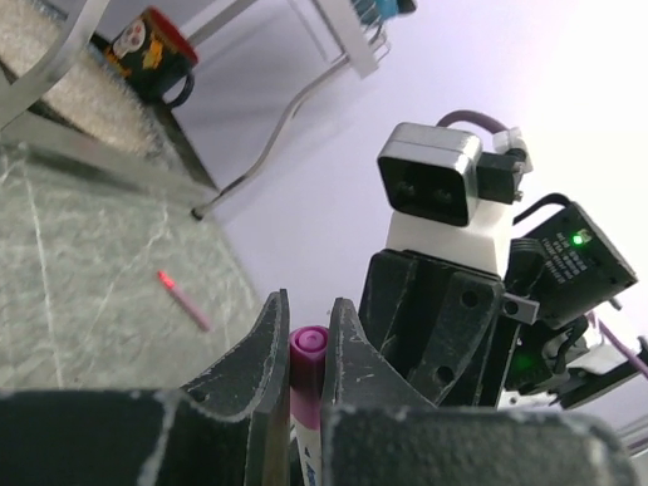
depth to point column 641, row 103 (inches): 29.9
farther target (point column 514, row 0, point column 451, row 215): point column 514, row 0
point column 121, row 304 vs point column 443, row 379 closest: point column 443, row 379
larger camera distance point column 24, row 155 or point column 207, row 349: point column 207, row 349
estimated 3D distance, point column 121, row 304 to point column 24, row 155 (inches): 7.3
